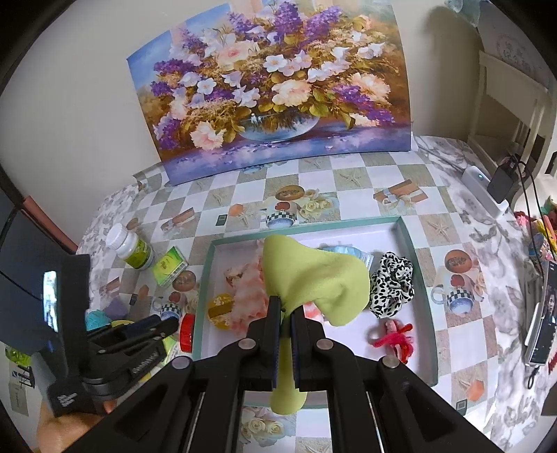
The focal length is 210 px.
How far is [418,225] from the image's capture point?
0.946ft

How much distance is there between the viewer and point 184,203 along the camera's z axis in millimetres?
451

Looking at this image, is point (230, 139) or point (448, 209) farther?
point (230, 139)

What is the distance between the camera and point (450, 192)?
11.86 inches

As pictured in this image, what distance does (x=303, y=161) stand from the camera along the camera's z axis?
1.389 feet

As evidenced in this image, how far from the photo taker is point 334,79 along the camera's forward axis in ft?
1.012

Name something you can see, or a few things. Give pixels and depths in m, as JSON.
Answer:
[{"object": "black-and-white spotted scrunchie", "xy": [392, 284], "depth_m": 0.226}, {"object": "lime-green soft cloth", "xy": [313, 279], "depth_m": 0.125}]

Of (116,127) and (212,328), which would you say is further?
(116,127)

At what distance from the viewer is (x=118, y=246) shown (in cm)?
30.5

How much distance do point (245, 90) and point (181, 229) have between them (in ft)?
1.029

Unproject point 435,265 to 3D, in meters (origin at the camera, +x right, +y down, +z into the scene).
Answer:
(0.221, 0.029, 0.249)

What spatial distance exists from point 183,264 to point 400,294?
330mm

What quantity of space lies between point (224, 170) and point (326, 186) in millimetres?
247

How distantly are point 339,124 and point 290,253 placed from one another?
1.171ft

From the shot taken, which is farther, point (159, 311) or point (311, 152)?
point (311, 152)

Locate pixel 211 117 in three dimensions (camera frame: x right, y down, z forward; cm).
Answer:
(-15.2, -27.4, 38.2)

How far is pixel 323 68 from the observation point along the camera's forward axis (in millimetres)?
294

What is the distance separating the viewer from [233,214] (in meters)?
0.388
